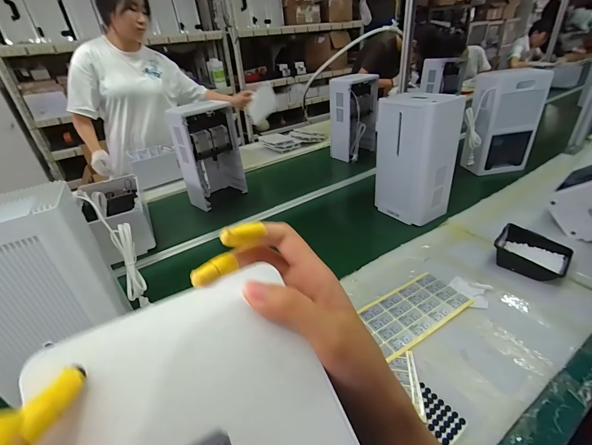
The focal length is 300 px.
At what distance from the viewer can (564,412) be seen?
456mm

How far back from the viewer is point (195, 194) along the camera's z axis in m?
1.071

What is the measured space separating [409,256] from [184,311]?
0.705m

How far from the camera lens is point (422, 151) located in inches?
31.20

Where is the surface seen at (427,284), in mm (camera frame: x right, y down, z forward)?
(301, 142, 682)

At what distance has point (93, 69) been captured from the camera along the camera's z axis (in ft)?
4.212

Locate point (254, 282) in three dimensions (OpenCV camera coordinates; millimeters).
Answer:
(-24, 35, 175)

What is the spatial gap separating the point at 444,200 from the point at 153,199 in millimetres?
1062

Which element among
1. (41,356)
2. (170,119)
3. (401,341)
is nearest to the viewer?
(41,356)

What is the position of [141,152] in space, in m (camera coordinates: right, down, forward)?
(-0.721, -0.325, 1.397)

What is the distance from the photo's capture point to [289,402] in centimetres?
16.5

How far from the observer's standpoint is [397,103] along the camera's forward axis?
0.807 metres

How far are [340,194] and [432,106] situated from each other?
0.817 meters

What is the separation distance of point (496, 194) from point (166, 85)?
4.850 ft

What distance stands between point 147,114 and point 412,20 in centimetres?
149.0

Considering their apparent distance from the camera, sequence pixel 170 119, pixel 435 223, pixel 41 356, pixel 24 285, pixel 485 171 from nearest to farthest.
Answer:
1. pixel 41 356
2. pixel 24 285
3. pixel 435 223
4. pixel 170 119
5. pixel 485 171

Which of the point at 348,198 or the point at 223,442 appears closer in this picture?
the point at 223,442

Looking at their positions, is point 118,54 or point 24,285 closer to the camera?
point 24,285

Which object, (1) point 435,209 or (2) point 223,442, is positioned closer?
(2) point 223,442

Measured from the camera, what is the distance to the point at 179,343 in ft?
0.510

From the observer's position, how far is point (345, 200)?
152.0cm

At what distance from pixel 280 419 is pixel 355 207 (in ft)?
4.507

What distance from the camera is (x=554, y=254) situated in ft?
2.289
